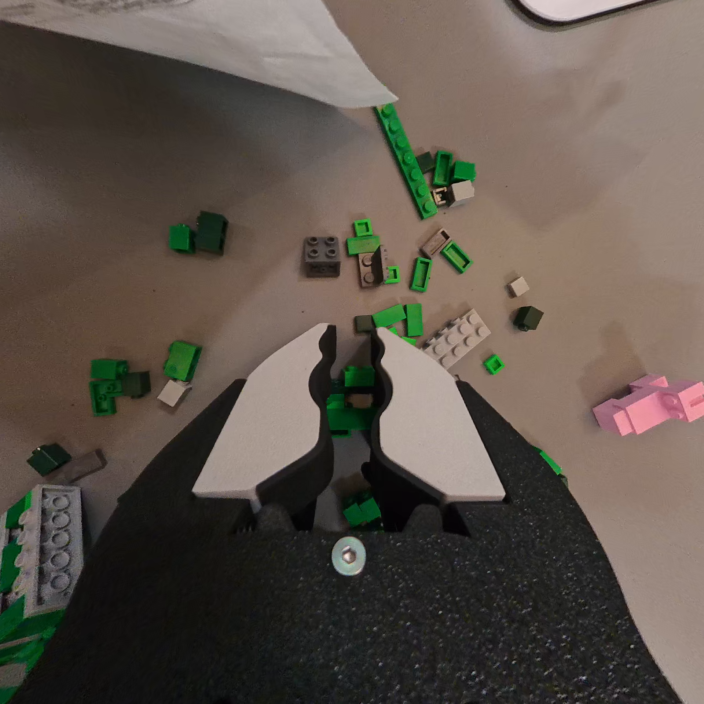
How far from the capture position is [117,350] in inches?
5.33

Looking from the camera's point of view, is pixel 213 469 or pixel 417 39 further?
pixel 417 39

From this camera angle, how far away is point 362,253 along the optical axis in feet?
0.468

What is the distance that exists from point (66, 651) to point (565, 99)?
0.834ft

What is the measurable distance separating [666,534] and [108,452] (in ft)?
0.999

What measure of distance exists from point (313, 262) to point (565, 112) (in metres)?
0.153

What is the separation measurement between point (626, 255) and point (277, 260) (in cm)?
18.6

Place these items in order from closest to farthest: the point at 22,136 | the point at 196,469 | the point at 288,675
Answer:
the point at 288,675 < the point at 196,469 < the point at 22,136

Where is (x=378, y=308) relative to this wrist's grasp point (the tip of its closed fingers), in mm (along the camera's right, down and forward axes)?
(13, -12, 5)

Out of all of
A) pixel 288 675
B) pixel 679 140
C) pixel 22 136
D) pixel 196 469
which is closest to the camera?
pixel 288 675

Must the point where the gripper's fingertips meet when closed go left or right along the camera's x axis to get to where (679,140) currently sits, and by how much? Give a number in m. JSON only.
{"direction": "right", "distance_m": 0.177}

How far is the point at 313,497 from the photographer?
75 millimetres

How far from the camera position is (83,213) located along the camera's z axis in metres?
0.131

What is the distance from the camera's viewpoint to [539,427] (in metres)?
0.161

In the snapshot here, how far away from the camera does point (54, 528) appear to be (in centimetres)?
11.9

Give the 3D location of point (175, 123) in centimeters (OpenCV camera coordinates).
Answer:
(-7.9, -10.3, 13.3)

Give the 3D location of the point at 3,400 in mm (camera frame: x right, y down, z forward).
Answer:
(-154, 21, 131)

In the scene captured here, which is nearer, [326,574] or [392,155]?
[326,574]

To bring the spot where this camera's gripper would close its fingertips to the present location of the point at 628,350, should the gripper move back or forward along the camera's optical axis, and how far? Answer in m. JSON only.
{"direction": "forward", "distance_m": 0.021}

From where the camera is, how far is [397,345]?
111 mm

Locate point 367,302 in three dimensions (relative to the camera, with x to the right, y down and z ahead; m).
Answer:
(0.008, -0.025, 0.147)

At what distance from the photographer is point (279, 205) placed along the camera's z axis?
140 mm

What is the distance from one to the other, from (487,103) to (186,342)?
7.43 inches

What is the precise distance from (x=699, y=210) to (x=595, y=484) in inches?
6.40

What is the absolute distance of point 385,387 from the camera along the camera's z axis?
0.093 metres

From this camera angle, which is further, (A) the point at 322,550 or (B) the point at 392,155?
(B) the point at 392,155

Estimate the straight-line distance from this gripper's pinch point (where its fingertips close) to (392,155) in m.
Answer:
0.088
